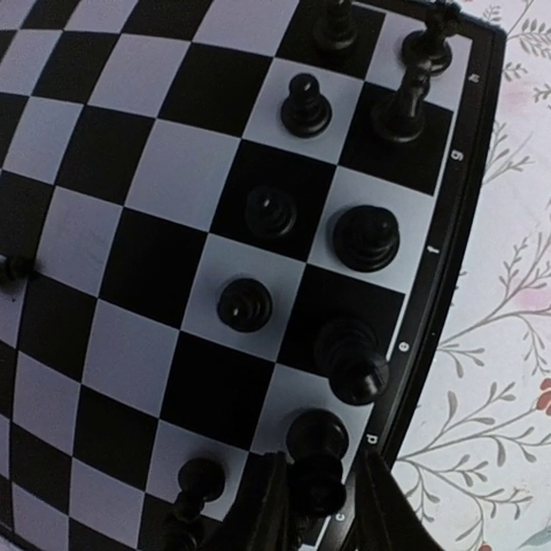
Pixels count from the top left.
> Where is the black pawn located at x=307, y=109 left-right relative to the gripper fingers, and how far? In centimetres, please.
0.4 cm left
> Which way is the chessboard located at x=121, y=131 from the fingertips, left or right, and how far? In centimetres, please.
6.9 cm left
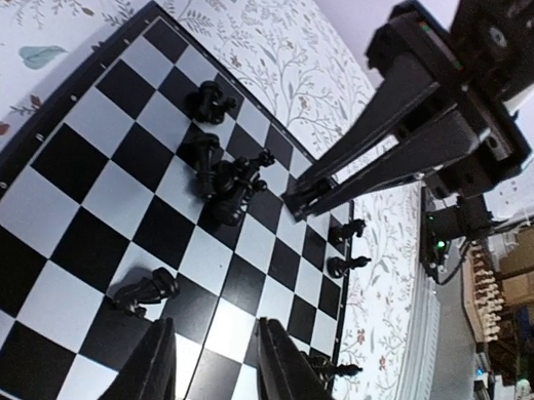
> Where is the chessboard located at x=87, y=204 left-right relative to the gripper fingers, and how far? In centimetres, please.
6.3 cm left
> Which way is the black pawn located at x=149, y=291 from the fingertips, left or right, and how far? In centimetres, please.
3.2 cm left
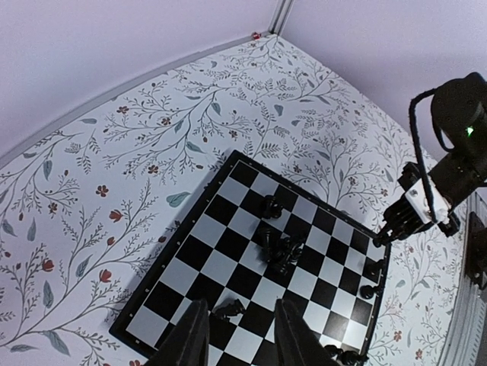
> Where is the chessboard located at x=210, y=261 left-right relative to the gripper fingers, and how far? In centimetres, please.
3.5 cm left
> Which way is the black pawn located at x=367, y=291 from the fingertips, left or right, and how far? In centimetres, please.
16.3 cm right
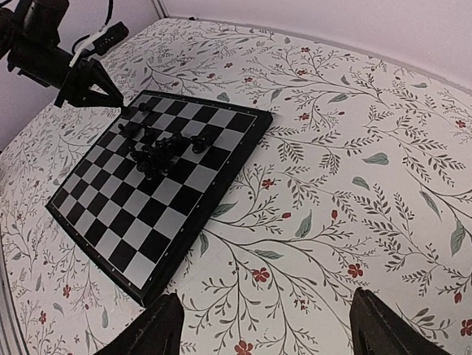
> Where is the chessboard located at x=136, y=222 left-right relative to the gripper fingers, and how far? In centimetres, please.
14.9 cm left
